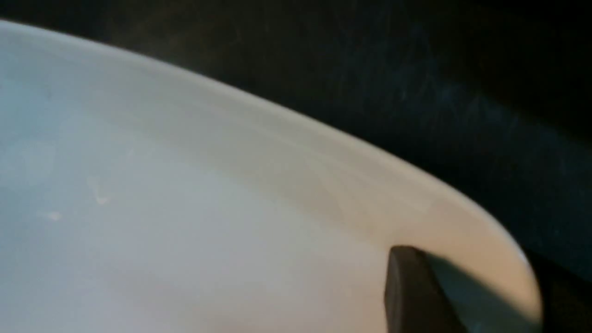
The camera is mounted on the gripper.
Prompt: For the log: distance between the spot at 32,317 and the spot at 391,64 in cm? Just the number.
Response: 16.5

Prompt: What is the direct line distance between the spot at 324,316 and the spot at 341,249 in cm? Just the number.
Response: 2.2

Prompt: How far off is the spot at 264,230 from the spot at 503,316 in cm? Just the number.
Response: 6.9

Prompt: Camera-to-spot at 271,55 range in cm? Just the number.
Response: 12.6

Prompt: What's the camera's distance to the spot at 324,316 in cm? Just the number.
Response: 12.8

